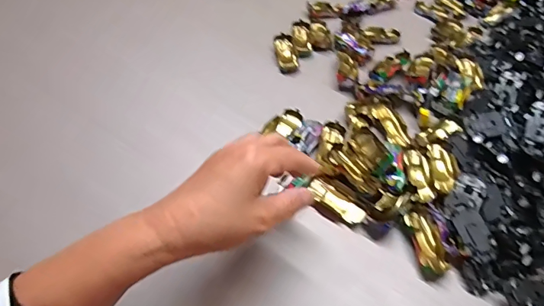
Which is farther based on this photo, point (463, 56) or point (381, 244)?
point (463, 56)

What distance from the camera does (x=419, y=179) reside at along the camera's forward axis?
45.5 cm

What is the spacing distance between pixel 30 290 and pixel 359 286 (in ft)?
0.84

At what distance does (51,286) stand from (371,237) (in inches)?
10.53

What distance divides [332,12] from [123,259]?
520 millimetres

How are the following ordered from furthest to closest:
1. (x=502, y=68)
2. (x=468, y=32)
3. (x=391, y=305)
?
1. (x=468, y=32)
2. (x=502, y=68)
3. (x=391, y=305)

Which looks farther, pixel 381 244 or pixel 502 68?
pixel 502 68

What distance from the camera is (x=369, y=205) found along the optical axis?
41.7 cm

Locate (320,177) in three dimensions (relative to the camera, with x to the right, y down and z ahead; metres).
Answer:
(0.051, 0.024, 0.442)

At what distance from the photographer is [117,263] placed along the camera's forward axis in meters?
0.28

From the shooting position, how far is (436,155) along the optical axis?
18.61 inches

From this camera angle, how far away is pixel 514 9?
655mm

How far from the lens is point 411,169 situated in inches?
18.20

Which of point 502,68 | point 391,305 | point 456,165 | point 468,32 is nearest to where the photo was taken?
point 391,305

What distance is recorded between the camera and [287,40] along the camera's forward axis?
0.60 m

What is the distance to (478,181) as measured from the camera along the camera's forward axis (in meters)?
0.43

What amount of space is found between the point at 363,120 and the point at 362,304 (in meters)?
0.21

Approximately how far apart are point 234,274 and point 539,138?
34.1cm

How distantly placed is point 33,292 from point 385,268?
278 millimetres

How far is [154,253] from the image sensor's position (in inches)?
11.18

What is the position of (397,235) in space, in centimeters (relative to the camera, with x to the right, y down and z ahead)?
(12.2, 7.9, 41.3)

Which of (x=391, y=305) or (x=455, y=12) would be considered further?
(x=455, y=12)

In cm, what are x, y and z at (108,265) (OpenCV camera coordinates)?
(-9.9, 6.8, 27.7)
